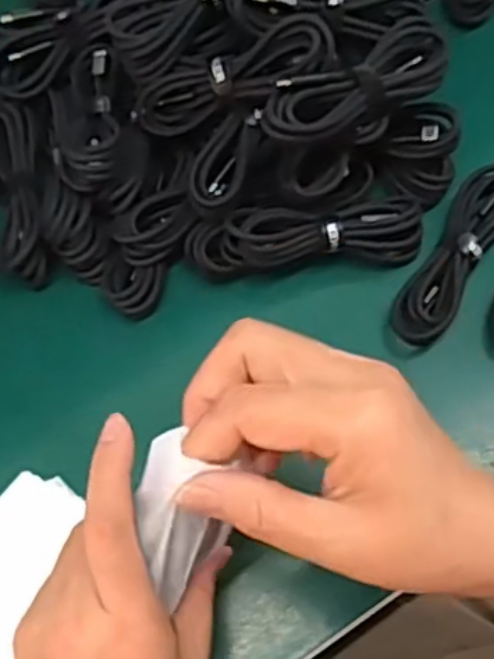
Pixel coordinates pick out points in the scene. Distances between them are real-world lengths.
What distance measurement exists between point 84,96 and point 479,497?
32.4cm

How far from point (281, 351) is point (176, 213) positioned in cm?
18.9

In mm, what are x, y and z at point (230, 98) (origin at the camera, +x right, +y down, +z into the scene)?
(-8, -118, 428)

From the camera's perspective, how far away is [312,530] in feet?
0.827

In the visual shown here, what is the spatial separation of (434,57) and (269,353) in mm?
233

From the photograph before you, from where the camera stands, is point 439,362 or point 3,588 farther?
point 439,362

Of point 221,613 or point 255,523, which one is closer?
point 255,523

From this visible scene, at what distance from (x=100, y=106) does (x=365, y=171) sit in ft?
0.497

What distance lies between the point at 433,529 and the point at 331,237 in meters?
0.217

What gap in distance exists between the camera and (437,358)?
442 mm

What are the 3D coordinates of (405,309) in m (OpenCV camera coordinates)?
(0.088, -0.010, 0.435)

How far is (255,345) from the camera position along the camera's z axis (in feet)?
0.898

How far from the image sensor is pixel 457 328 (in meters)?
0.450

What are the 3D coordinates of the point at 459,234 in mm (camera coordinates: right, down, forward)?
(120, -52, 449)

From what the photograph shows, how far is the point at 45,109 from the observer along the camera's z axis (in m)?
0.481

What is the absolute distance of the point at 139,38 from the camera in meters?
0.433

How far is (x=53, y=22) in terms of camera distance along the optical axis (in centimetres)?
48.7

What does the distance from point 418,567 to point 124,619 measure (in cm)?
10.7

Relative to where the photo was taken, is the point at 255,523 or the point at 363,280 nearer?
the point at 255,523

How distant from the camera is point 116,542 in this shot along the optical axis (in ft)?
0.918

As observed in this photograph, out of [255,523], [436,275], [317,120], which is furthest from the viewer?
[436,275]

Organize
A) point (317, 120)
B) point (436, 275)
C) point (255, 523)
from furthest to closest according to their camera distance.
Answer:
1. point (436, 275)
2. point (317, 120)
3. point (255, 523)

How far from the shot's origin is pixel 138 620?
0.276 metres
